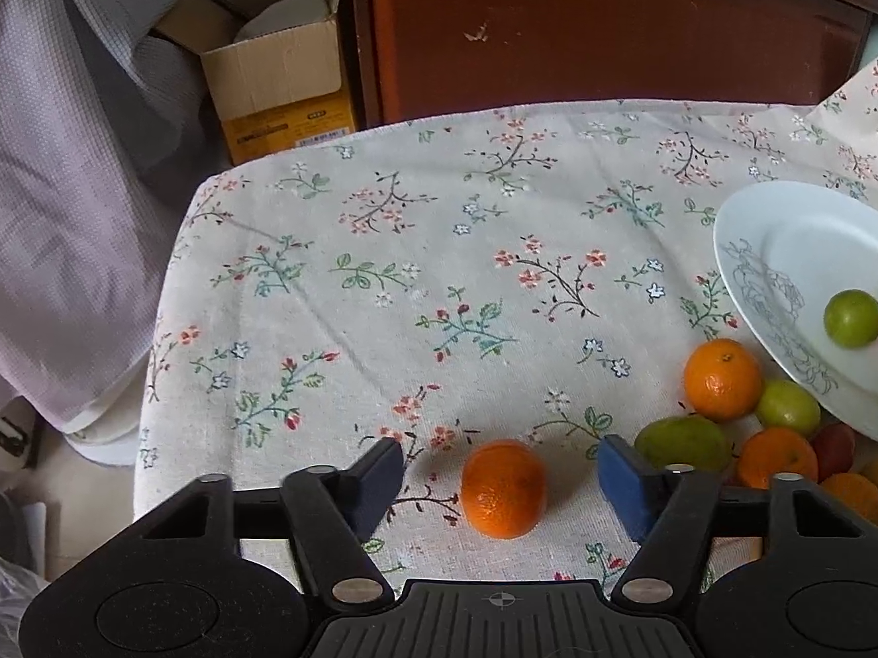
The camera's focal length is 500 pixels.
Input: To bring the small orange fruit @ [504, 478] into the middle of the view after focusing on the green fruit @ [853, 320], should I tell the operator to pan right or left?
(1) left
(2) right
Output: 1
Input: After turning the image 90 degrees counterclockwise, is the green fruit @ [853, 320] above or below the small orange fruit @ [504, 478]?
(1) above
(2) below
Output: 1
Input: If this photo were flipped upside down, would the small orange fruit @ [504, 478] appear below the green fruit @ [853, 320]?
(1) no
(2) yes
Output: 1
